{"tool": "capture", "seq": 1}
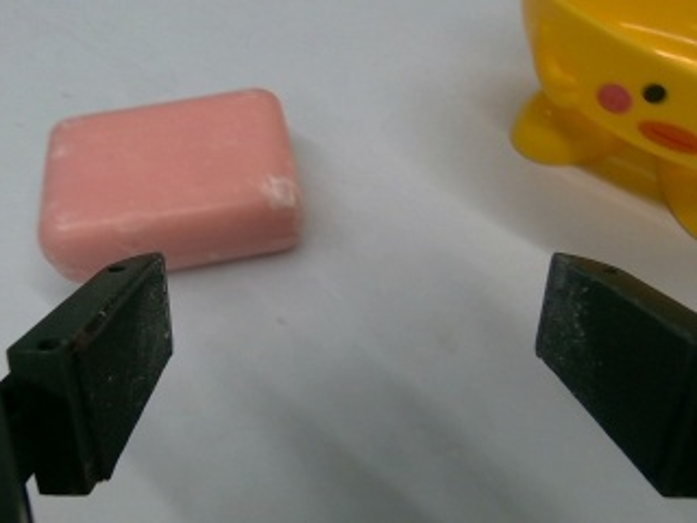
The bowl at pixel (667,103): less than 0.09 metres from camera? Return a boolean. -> False
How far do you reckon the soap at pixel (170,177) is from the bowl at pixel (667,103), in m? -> 0.14
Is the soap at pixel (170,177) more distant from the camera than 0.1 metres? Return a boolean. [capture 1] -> True
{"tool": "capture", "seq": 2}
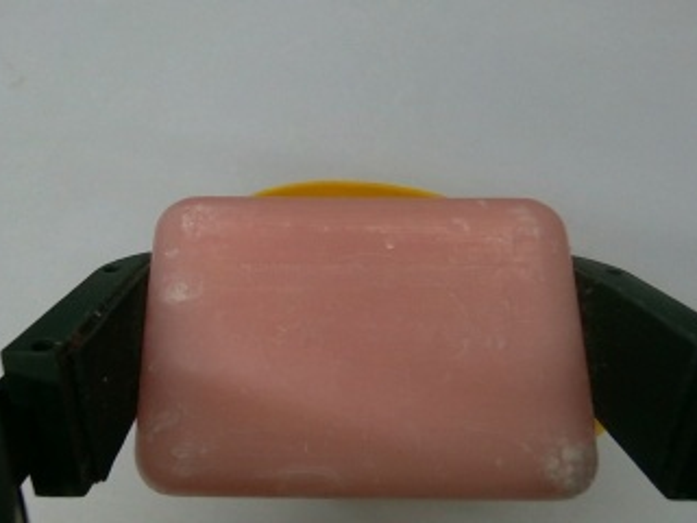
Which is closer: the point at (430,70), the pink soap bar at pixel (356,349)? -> pink soap bar at pixel (356,349)
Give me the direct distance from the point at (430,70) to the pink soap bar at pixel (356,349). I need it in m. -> 0.19
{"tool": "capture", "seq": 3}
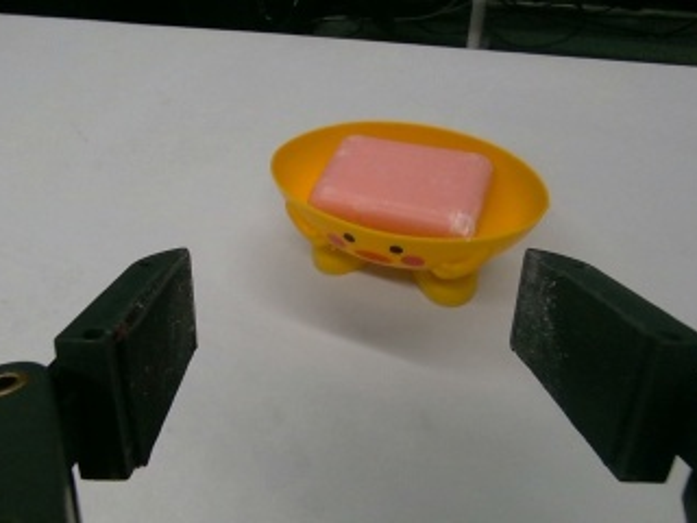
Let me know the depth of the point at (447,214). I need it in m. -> 0.20
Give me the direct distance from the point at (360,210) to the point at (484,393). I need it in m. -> 0.10
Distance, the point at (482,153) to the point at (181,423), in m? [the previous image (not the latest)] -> 0.18
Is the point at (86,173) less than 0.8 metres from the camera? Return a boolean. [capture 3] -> True
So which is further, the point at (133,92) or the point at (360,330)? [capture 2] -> point at (133,92)
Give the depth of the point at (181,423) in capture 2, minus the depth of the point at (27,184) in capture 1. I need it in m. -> -0.09
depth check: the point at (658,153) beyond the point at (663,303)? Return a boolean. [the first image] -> True
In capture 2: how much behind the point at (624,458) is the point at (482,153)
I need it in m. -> 0.05
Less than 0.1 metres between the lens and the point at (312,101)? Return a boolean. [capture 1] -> False
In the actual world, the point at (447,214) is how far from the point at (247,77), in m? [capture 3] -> 0.27
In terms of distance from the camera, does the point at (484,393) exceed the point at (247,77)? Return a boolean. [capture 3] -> False
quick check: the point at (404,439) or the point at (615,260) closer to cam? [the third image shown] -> point at (404,439)
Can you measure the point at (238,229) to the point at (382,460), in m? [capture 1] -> 0.08
